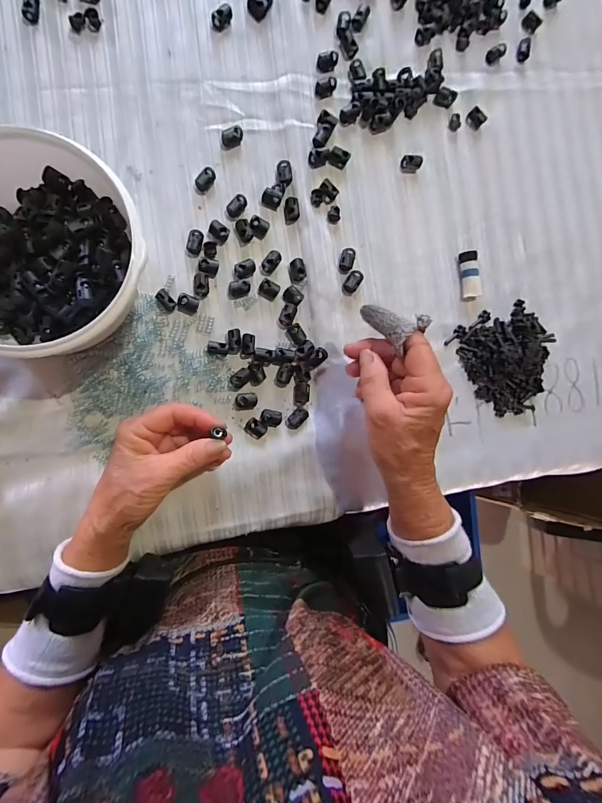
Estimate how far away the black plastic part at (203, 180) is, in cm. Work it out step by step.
Opposite edges: (213, 169), (196, 190)
Physical span ≈ 2.7 cm
Apparent span = √((213 − 196)² + (190 − 169)²) = 27 px
Focal length ≈ 370 px
Distance = focal length × physical span / apparent span = 370 × 2.7 / 27 = 37.0 cm
